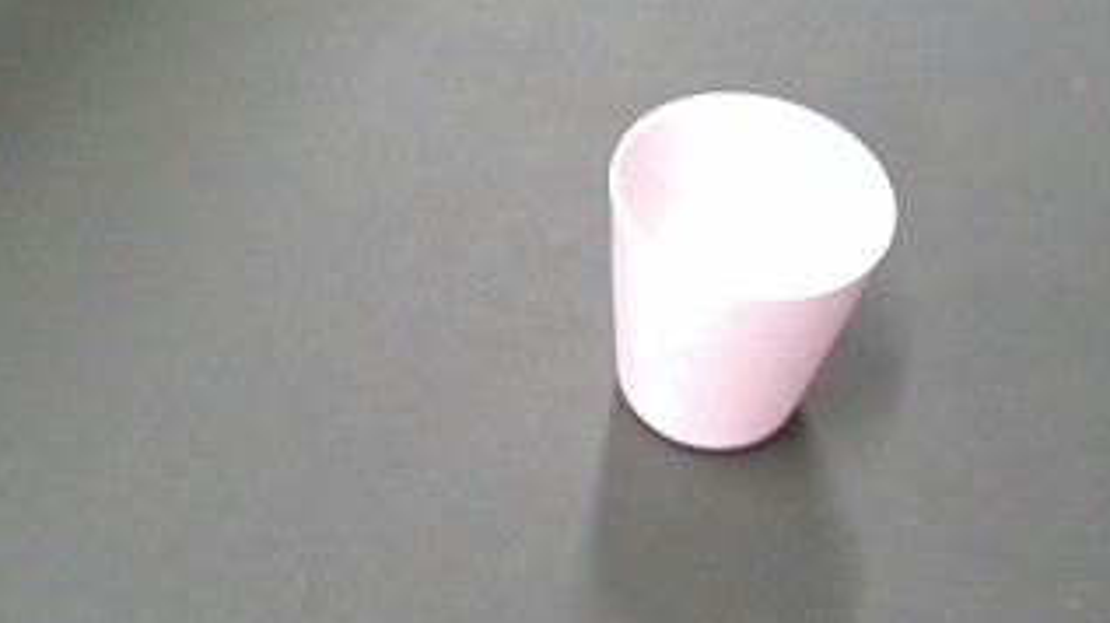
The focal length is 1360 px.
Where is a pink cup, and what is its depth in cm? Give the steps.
Pixel: (751, 204)
Endpoints: (749, 95), (760, 438)
Apparent size = √((760 - 749)² + (438 - 95)²) = 343 px
Physical size ≈ 9.7 cm
Depth = focal length × physical size / apparent size = 1360 × 9.7 / 343 = 38.5 cm
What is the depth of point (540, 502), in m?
0.388
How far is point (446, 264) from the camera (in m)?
0.431
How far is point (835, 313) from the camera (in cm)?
35.6
